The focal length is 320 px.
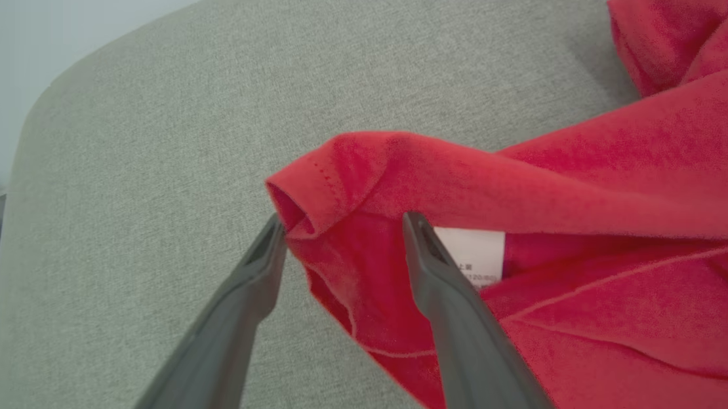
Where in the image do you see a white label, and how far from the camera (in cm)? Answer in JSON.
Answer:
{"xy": [472, 255], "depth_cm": 11.9}

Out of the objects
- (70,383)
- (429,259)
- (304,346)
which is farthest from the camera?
(70,383)

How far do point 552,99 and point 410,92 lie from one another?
2.69 inches

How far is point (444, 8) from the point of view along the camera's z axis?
0.616ft

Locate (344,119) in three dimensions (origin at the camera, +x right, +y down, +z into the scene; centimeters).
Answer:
(-1.1, -4.6, 17.3)

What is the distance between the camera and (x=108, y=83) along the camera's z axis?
0.240 m

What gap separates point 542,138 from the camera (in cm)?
12.5

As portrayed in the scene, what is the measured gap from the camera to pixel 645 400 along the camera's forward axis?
0.344 ft

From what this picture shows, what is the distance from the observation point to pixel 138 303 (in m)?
0.166

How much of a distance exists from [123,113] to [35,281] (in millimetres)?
127

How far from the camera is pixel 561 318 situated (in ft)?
0.363

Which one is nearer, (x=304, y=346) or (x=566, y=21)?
(x=304, y=346)

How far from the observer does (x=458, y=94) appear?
0.165m

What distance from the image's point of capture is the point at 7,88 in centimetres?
39.2

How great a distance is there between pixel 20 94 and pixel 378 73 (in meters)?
0.561

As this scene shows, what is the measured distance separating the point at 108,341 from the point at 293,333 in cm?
10.9

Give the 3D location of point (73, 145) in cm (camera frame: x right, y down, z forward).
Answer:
(-22.3, -4.5, 22.4)

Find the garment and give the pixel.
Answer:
[580, 190]

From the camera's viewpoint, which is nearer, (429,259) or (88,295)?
(429,259)
